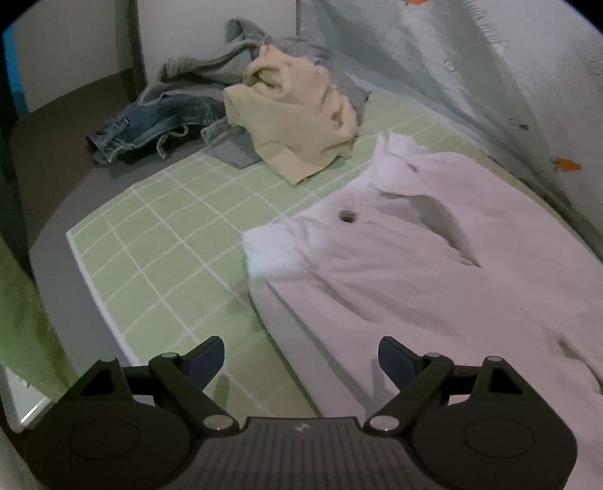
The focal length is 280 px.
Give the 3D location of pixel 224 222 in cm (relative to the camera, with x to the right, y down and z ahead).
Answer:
(-7.3, -4.9, 26.7)

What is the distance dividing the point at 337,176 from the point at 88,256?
29.9cm

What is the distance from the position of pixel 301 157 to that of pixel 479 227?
0.816 ft

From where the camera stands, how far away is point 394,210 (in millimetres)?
307

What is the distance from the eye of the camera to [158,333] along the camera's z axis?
0.196m

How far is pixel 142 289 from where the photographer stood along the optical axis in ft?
0.706

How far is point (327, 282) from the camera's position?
0.238 meters

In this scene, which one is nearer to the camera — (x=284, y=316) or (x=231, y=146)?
(x=284, y=316)

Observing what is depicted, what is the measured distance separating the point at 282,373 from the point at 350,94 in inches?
16.73

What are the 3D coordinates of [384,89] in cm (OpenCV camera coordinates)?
(20.7, -44.5, 55.1)

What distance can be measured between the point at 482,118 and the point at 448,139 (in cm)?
10.5

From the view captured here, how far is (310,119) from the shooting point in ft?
0.952

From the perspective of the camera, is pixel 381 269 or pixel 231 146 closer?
pixel 381 269

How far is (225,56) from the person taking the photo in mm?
331

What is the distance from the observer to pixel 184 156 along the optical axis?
1.082ft

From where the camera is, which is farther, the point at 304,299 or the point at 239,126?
the point at 239,126

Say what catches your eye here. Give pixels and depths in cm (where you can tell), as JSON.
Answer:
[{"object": "green checked mat", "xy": [151, 245], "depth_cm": 24.2}, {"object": "white garment", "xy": [433, 271]}, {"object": "beige garment", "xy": [294, 113], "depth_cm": 28.2}]

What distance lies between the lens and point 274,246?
0.247 metres
